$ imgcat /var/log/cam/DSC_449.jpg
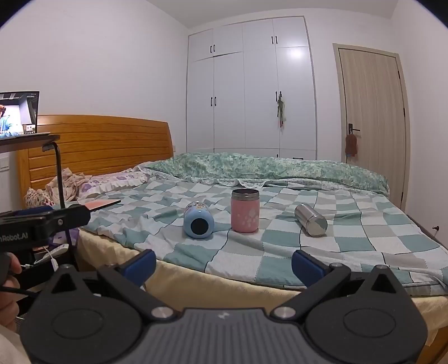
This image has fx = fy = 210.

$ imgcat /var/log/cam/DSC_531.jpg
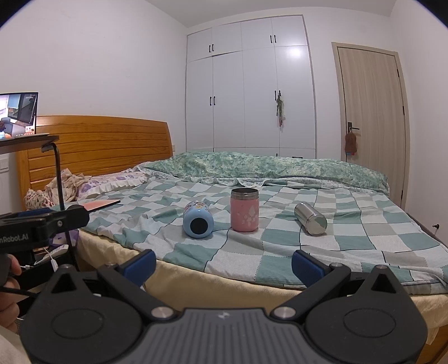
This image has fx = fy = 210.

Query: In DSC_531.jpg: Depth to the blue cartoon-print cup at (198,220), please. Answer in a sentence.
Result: Looking through the camera, the blue cartoon-print cup at (198,220) is about 51.3 cm away.
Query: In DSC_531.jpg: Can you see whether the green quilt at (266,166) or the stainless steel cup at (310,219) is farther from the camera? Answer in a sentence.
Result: Measured from the camera, the farther of the green quilt at (266,166) and the stainless steel cup at (310,219) is the green quilt.
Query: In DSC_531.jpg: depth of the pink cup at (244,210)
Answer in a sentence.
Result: The distance from the camera to the pink cup at (244,210) is 54.9 cm.
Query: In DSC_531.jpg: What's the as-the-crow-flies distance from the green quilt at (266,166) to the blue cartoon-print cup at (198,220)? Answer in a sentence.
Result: The distance from the green quilt at (266,166) to the blue cartoon-print cup at (198,220) is 88.0 cm.
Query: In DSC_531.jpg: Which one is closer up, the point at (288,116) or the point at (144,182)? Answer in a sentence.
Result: Between the point at (288,116) and the point at (144,182), the lens is nearest to the point at (144,182).
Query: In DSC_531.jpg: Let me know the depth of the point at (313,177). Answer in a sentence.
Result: The depth of the point at (313,177) is 111.2 cm.
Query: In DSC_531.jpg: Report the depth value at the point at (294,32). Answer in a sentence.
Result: From the lens, the point at (294,32) is about 180.0 cm away.
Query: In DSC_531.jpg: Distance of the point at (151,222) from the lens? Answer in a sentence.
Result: Along the camera's viewing axis, the point at (151,222) is 59.7 cm out.
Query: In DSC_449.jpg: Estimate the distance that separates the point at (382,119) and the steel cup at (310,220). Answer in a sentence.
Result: Measured in 3D, the distance from the point at (382,119) to the steel cup at (310,220) is 214.5 cm.
